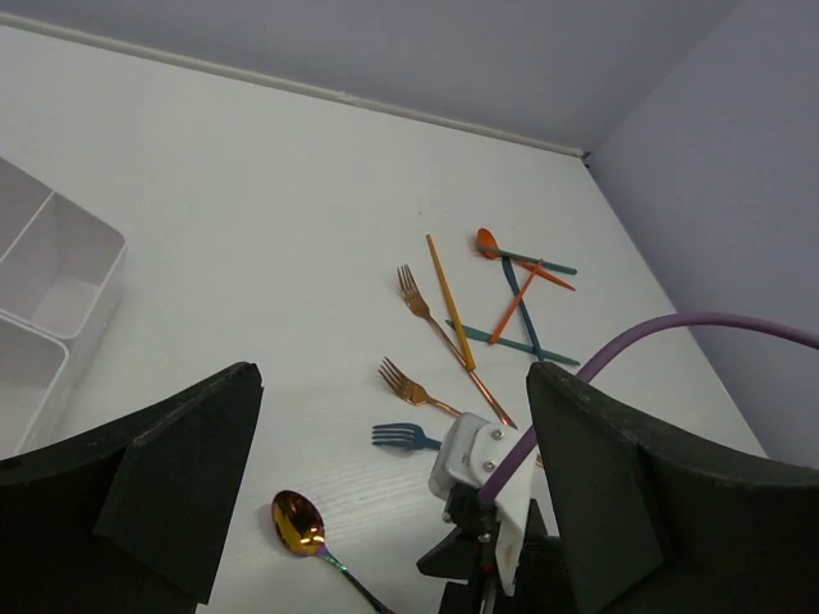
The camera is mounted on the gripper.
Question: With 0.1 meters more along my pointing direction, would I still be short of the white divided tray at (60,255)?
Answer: Yes.

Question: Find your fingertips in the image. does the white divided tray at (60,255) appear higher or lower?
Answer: Higher.

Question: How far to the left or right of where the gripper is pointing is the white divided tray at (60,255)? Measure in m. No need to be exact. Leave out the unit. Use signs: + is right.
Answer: -0.25

